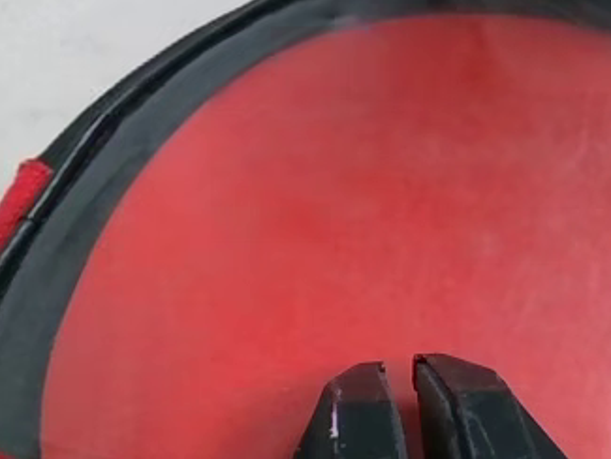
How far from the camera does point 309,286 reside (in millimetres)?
116

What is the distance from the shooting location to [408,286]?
11.7 cm

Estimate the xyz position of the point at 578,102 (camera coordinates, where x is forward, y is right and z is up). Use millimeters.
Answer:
(144, 53, 25)

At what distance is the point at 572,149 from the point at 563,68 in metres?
0.02

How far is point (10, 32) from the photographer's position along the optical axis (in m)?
0.17

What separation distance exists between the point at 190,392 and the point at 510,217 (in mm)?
62

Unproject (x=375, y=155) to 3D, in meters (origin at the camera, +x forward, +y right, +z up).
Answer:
(0.134, 0.013, 0.013)

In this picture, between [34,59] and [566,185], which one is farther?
[34,59]

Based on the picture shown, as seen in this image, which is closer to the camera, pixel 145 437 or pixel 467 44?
pixel 145 437

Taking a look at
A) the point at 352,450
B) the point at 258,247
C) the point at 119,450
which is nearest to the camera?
the point at 352,450

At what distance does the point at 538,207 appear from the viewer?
0.421 feet

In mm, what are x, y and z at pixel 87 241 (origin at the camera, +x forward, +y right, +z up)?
(118, -34, -2)

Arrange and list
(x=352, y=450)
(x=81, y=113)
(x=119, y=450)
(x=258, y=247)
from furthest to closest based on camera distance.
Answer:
(x=81, y=113)
(x=258, y=247)
(x=119, y=450)
(x=352, y=450)

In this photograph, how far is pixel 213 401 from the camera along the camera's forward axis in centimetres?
10.1

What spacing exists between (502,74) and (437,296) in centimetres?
5.5

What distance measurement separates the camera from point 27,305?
0.11 m

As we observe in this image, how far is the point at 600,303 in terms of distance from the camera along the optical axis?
115 mm

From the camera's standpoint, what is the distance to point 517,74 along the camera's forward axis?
14.8 cm

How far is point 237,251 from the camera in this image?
119 mm

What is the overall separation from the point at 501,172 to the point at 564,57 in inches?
1.37

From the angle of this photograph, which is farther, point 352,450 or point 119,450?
point 119,450
